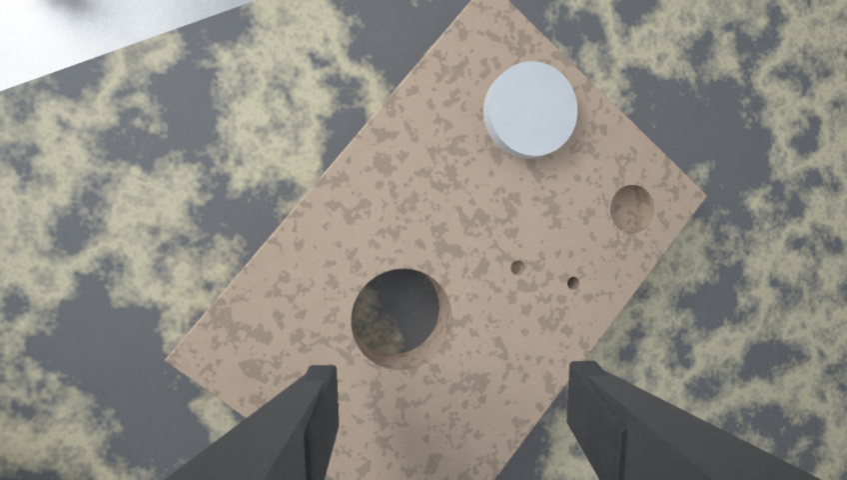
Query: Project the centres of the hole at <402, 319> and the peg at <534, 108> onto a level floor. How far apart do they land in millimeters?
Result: 79mm
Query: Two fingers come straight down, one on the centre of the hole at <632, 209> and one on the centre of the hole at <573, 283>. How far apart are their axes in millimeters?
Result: 34mm
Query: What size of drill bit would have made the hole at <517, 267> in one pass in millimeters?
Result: 5mm
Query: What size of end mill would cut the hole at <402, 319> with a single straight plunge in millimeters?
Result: 33mm
